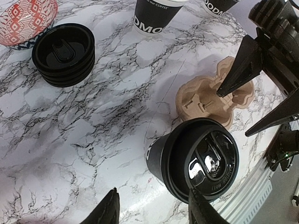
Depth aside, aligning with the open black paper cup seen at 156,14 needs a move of 0 inches to the right and 6 inches up.
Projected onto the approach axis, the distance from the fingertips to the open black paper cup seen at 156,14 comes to 8 inches.
